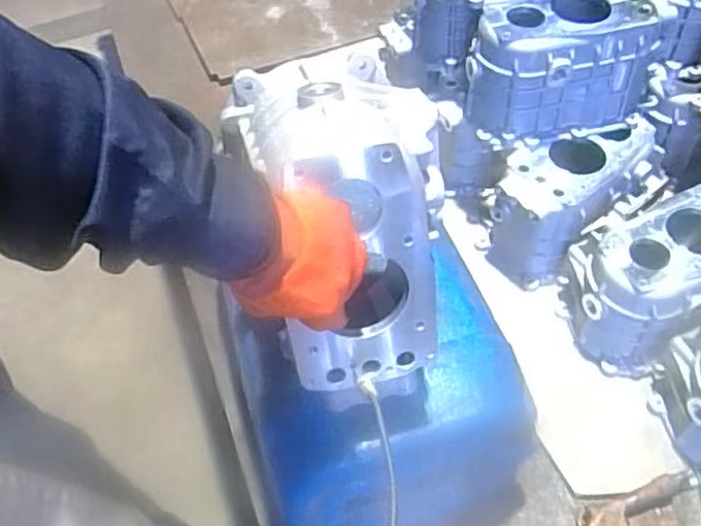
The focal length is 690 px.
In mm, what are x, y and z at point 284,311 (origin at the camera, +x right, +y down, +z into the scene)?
(-47, 35, 486)

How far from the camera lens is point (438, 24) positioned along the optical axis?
1041mm

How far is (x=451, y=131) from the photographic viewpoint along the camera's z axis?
1049 millimetres

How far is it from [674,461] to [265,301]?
2.056ft

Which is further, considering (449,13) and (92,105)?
(449,13)

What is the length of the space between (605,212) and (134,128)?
2.539 ft

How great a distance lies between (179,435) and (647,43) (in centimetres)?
111.5

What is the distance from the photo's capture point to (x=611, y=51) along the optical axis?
2.897 ft

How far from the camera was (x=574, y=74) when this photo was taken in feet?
2.962

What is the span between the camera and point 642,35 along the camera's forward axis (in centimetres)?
87.4

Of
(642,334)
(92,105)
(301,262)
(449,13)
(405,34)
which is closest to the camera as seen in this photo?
(92,105)

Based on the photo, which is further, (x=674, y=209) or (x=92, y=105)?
(x=674, y=209)

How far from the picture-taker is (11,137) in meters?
0.313

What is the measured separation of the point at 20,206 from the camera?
34.2cm

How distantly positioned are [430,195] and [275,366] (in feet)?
0.900

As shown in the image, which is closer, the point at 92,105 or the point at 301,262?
the point at 92,105

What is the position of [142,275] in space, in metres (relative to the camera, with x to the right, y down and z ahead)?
(-0.460, 0.029, 1.525)

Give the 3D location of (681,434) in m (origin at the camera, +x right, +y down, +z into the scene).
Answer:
(0.413, 0.214, 0.856)

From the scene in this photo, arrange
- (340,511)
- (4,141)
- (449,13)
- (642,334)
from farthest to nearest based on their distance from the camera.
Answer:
(449,13), (642,334), (340,511), (4,141)

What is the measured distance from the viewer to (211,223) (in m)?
0.409

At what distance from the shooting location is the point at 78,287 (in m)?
1.531

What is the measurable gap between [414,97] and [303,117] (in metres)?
0.107

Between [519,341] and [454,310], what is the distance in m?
0.304
